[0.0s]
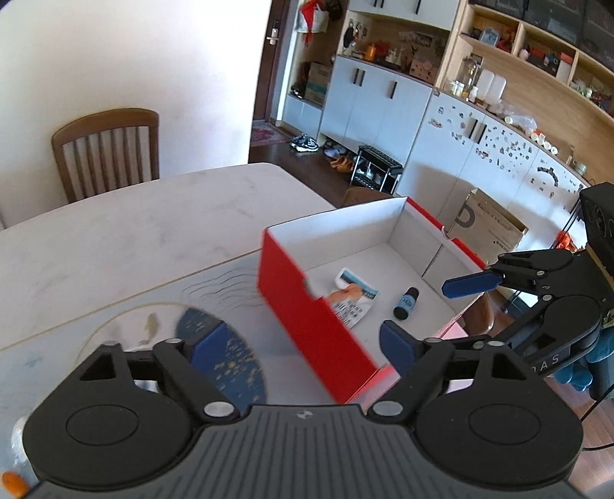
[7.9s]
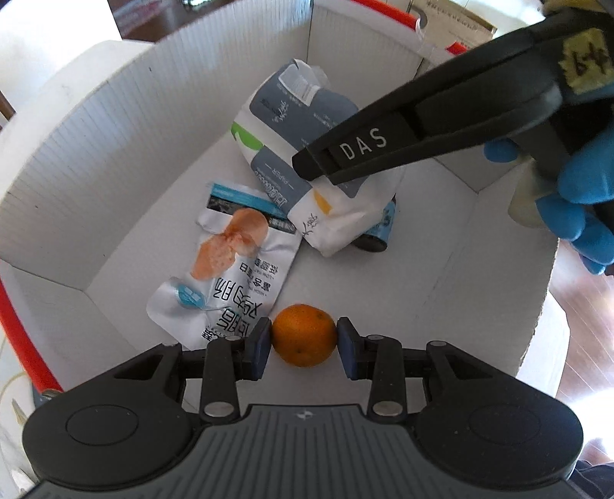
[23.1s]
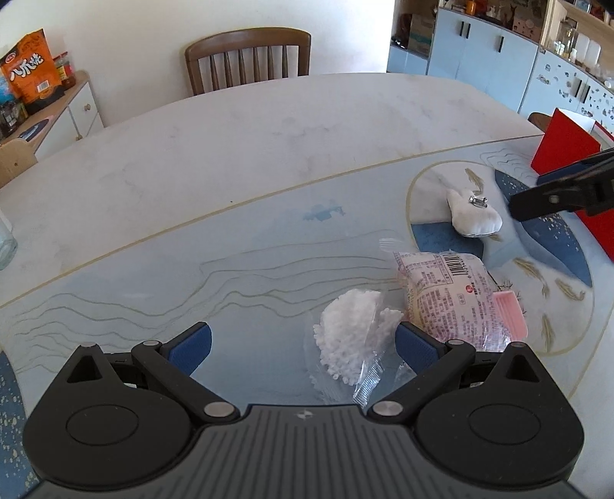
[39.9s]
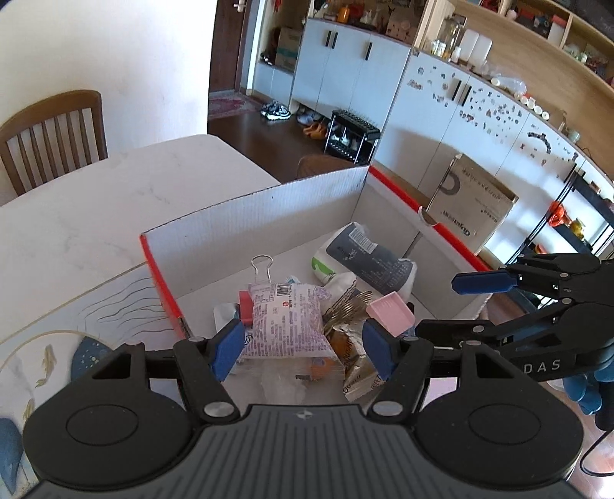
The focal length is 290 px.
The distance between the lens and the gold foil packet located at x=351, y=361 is 25 centimeters.
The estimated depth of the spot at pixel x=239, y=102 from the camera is 252 centimeters.
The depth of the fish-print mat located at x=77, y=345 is 23 centimeters.
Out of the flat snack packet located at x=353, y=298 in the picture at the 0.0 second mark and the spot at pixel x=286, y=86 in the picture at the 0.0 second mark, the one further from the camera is the spot at pixel x=286, y=86 in the picture at the 0.0 second mark.
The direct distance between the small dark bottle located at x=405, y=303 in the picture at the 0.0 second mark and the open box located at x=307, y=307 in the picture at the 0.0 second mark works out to 18 centimeters.
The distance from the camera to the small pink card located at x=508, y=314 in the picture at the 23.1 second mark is 17 centimeters.
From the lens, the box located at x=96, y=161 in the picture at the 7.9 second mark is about 12 centimeters away.
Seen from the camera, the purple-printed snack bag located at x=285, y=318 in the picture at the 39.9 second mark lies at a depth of 23 centimeters.
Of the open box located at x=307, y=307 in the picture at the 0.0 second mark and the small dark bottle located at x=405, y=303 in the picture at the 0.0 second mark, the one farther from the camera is the small dark bottle.
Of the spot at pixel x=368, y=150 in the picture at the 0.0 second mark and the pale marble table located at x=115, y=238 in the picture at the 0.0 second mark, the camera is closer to the pale marble table located at x=115, y=238 in the picture at the 0.0 second mark.
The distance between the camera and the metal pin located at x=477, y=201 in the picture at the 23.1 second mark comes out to 22 centimeters.
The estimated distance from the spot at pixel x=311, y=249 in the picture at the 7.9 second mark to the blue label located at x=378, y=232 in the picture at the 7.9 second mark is 5 centimeters.
